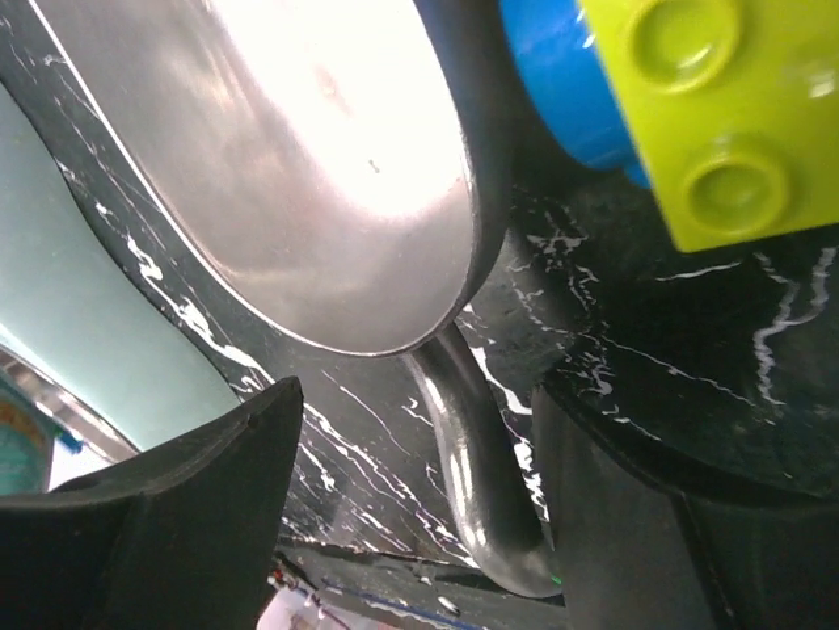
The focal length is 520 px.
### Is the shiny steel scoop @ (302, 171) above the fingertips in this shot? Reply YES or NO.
YES.

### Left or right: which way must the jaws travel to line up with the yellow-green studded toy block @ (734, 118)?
right

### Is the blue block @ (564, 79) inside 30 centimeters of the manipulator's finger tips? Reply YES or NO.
YES.

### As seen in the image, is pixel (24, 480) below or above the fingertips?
Below.

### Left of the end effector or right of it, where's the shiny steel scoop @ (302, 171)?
left

